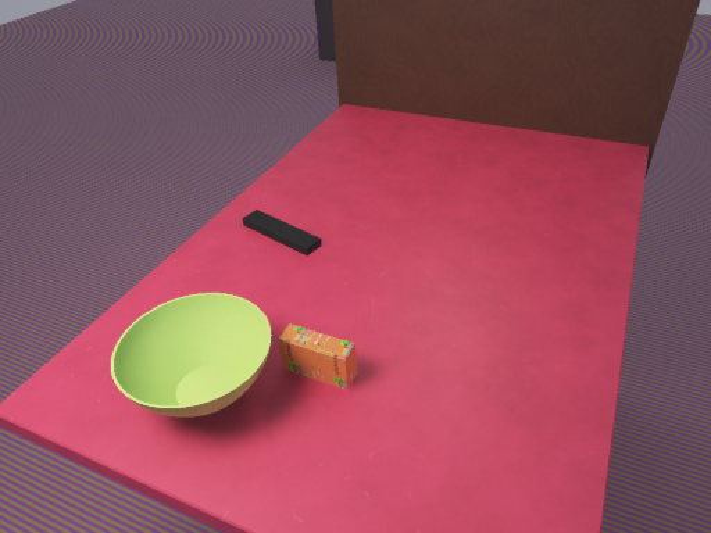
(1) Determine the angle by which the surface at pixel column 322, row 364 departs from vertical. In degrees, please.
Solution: 0°
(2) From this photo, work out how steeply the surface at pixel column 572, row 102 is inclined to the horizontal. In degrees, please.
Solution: 90°
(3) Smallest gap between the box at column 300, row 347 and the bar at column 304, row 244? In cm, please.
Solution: 19.7 cm
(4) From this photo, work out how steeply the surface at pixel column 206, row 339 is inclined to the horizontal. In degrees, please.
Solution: 50°
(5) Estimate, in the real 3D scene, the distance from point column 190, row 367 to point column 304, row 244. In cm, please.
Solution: 26.1 cm
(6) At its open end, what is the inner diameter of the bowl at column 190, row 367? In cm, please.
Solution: 16.4 cm
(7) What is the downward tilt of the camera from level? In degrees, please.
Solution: 38°
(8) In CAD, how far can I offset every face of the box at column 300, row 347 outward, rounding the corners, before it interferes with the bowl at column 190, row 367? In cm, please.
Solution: 1.3 cm
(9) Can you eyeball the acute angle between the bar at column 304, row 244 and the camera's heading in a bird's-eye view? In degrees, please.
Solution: 49°
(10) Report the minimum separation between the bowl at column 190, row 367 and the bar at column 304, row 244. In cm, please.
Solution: 19.3 cm
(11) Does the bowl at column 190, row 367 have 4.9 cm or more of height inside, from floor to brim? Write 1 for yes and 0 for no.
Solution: 1
